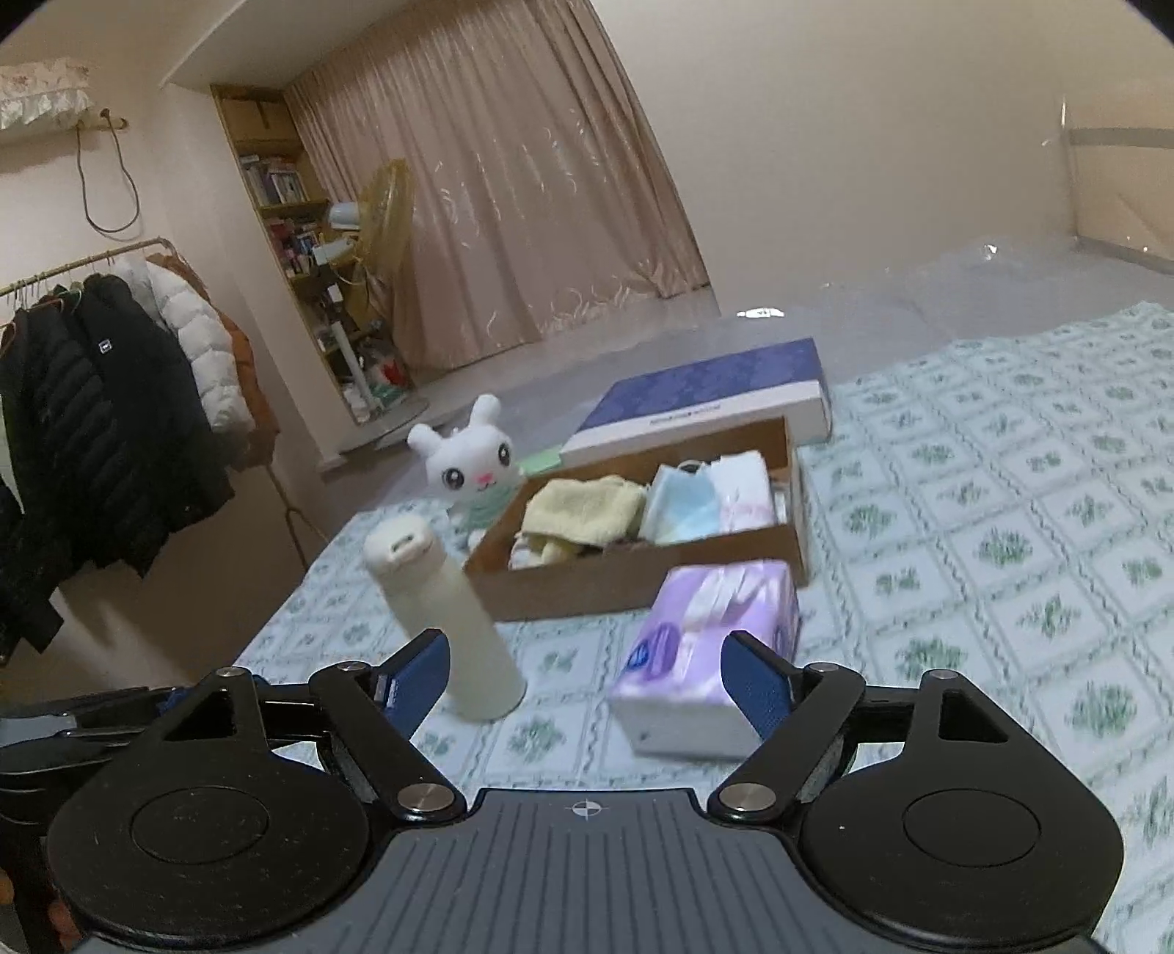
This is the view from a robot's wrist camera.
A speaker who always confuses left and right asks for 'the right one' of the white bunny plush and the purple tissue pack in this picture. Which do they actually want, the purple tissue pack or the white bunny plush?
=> the white bunny plush
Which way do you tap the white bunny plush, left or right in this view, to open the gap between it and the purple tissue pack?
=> left
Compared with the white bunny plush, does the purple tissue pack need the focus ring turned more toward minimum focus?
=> yes
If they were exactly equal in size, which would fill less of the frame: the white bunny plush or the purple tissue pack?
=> the white bunny plush
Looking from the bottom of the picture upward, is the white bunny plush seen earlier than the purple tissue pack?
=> no
